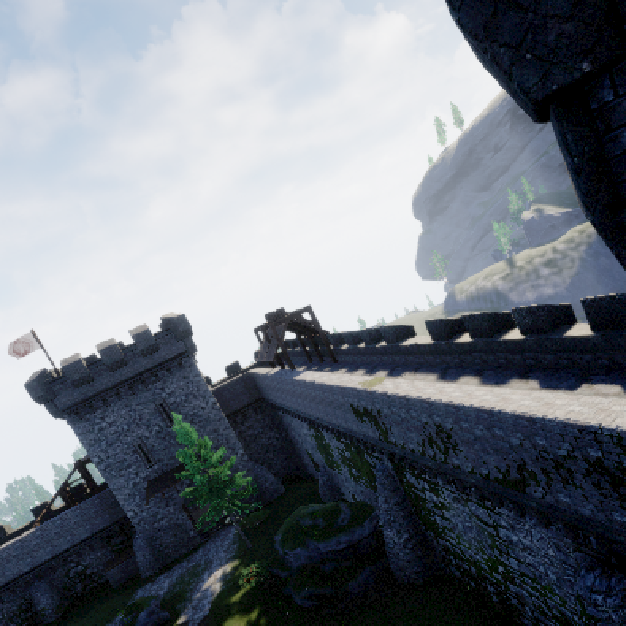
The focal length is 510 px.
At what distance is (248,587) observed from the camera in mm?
29435

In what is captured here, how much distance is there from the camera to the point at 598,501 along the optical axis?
915 cm

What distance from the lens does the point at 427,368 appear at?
22.0 metres

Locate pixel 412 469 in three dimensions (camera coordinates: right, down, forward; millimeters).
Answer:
(4131, 6552, 19914)

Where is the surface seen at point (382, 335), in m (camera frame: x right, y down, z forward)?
(3.76, 1.32, 26.54)

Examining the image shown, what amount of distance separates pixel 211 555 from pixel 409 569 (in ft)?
64.7

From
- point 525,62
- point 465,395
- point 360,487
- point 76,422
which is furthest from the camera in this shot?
point 76,422

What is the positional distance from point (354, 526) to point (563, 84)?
25.9 m

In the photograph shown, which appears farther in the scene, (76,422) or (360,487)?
(76,422)

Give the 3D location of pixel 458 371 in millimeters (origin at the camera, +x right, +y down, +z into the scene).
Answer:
(5779, 2388, 19270)

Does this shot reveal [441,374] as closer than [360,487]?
Yes

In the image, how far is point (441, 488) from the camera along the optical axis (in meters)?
18.0

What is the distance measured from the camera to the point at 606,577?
1040cm

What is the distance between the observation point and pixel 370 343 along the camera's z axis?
28.7m

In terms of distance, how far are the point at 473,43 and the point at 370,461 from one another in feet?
79.0

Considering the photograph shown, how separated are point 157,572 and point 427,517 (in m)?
27.0

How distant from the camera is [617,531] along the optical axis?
889 centimetres

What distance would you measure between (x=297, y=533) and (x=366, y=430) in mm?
10436

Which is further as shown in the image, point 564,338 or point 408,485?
point 408,485

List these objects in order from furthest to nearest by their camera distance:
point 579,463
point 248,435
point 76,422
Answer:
point 248,435
point 76,422
point 579,463

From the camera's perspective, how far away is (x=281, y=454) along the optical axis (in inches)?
1828

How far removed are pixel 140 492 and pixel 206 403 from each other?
8.41 m

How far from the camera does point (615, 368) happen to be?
1256 cm
